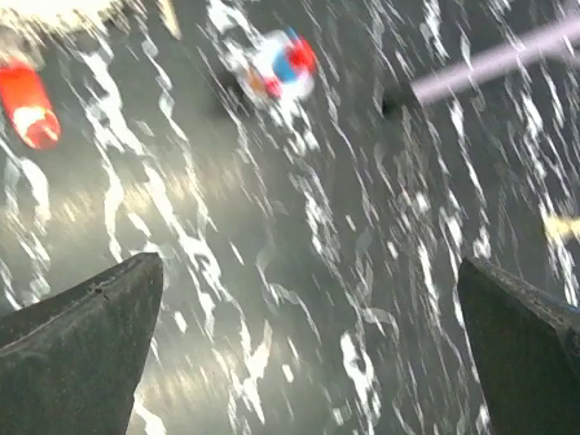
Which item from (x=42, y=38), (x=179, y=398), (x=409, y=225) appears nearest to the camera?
(x=42, y=38)

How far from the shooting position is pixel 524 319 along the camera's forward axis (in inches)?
3.98

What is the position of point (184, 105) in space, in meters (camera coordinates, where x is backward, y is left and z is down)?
(-0.349, 0.072, -0.077)

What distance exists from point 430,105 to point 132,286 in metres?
0.40

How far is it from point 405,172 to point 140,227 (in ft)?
0.77

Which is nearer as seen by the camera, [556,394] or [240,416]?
[556,394]

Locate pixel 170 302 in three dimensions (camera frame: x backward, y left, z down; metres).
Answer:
(-0.334, 0.077, 0.055)

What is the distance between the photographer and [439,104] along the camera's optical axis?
47.5 centimetres

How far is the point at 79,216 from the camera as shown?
0.31 meters

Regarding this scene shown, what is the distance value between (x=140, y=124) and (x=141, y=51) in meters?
0.05

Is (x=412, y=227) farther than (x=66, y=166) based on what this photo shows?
Yes

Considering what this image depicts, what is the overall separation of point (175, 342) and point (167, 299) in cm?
2.8

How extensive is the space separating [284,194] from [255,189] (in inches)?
0.93

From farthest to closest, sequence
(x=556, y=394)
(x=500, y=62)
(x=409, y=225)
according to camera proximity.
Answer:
1. (x=409, y=225)
2. (x=500, y=62)
3. (x=556, y=394)

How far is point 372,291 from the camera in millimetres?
416

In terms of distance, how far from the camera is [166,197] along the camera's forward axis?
338 millimetres

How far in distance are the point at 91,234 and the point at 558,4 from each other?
1.967ft

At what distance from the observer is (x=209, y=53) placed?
0.36 m

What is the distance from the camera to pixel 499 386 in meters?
0.12

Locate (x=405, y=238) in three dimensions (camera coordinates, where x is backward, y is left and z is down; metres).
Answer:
(-0.438, -0.101, 0.018)

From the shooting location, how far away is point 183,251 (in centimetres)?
34.0

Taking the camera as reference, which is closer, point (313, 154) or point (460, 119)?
point (313, 154)

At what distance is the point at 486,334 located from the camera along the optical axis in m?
0.12
